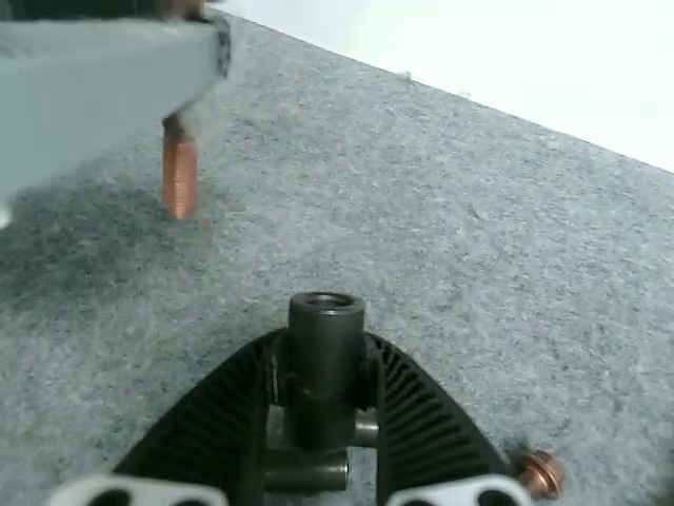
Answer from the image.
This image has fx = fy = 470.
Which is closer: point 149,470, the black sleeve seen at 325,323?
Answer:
point 149,470
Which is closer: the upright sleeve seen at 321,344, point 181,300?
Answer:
the upright sleeve seen at 321,344
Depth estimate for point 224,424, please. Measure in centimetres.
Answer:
approximately 8.9 centimetres
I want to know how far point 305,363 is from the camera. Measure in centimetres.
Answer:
approximately 11.3 centimetres
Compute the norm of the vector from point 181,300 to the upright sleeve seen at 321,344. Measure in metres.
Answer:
approximately 0.153 metres
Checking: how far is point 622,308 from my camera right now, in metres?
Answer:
approximately 0.273 metres
